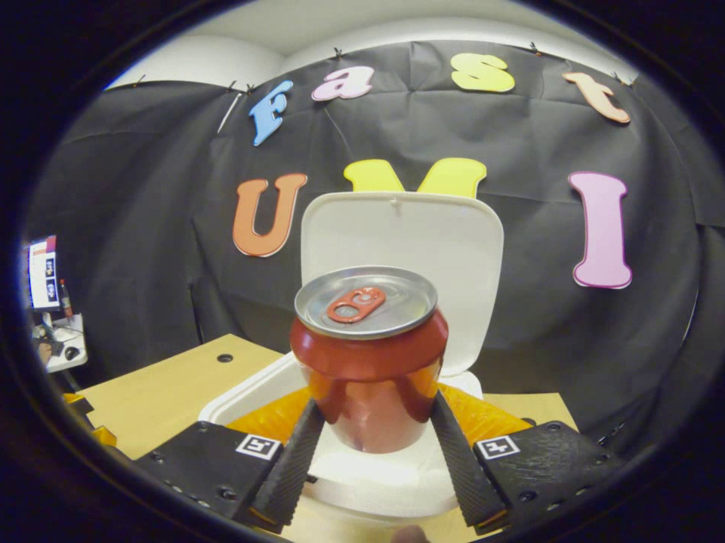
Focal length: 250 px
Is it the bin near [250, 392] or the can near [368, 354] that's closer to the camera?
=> The can.
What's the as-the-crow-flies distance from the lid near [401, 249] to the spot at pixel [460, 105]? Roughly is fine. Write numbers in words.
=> Fifty-seven centimetres.
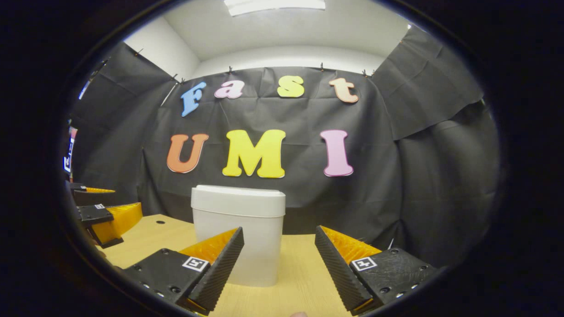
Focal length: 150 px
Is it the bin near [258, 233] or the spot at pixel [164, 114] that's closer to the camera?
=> The bin near [258, 233].
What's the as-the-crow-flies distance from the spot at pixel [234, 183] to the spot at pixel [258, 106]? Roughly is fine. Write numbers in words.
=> Fifty-seven centimetres.
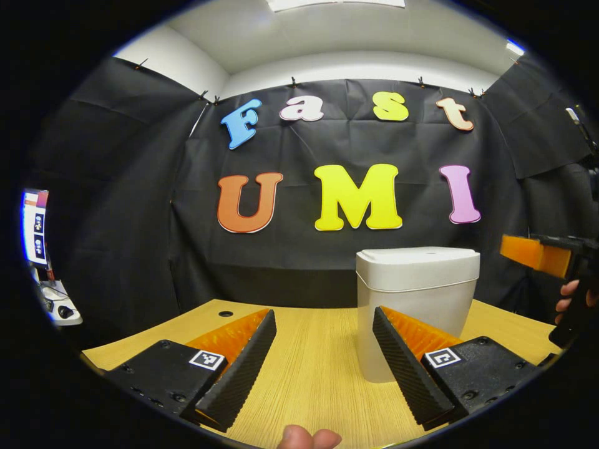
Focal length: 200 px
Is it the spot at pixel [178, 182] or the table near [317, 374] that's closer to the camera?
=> The table near [317, 374].
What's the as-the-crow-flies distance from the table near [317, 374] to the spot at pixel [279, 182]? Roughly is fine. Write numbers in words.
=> Seventy-two centimetres.
